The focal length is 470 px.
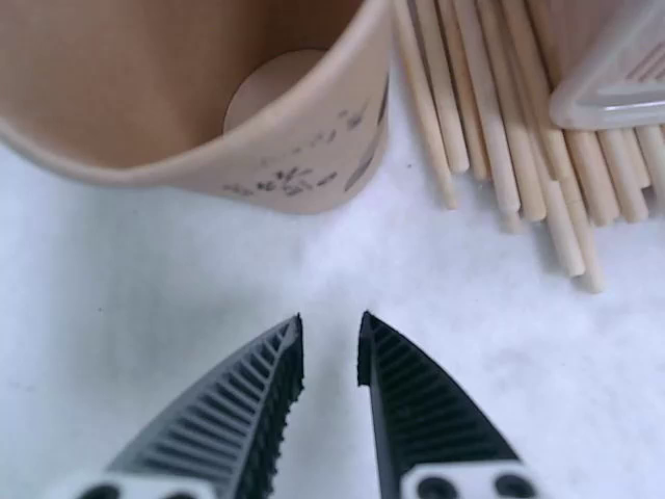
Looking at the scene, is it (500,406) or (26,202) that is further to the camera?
(26,202)

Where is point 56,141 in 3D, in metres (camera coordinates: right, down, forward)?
(-0.043, -0.017, 0.074)

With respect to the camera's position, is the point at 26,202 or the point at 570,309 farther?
the point at 26,202

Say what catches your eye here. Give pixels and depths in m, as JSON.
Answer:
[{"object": "chopsticks", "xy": [499, 126], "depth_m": 0.137}]

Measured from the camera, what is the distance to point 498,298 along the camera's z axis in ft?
0.444

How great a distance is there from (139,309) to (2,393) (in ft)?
0.185

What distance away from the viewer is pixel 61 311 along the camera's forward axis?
16.0 cm

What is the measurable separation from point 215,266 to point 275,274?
0.021 metres

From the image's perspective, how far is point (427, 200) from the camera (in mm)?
144

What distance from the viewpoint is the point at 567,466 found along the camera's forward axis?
4.91 inches

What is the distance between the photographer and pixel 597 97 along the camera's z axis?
130mm

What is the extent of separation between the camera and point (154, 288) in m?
0.156

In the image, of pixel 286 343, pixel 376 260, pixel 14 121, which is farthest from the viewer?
pixel 376 260

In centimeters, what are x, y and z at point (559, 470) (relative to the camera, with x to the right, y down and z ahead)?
(6.0, 5.8, 12.5)

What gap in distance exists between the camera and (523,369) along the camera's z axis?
131 millimetres

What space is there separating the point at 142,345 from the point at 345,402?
0.069 m

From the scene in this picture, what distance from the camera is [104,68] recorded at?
100mm

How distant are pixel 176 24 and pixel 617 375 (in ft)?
0.476
